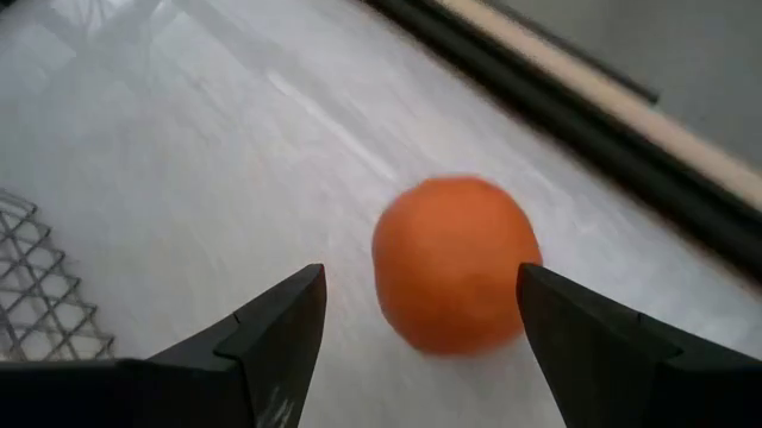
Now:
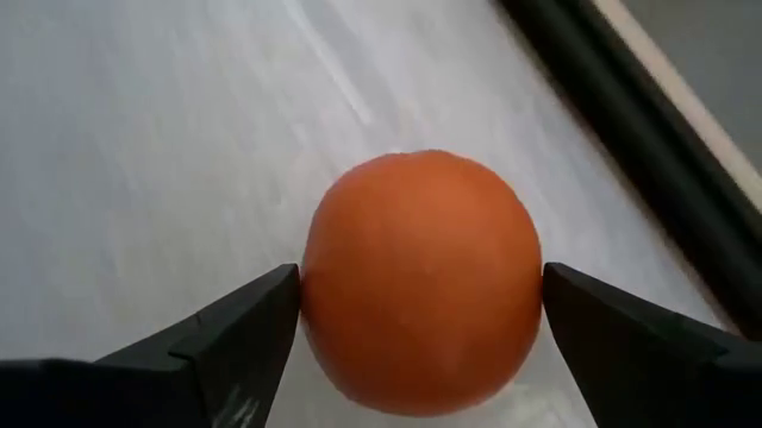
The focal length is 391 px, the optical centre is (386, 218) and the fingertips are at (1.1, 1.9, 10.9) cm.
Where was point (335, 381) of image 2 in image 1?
[404, 338]
